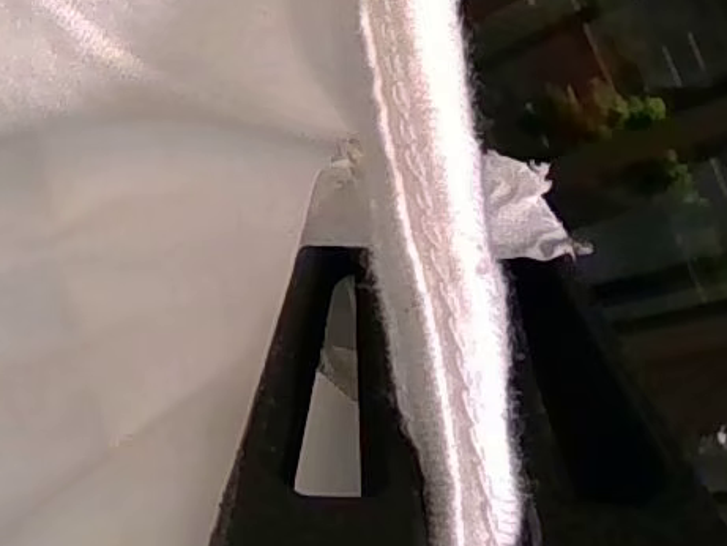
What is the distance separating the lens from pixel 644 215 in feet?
2.34

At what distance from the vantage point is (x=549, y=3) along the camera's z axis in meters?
0.69

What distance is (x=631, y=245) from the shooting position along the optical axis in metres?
0.73

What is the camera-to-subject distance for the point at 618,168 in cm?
67.8

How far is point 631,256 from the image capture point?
73.5cm
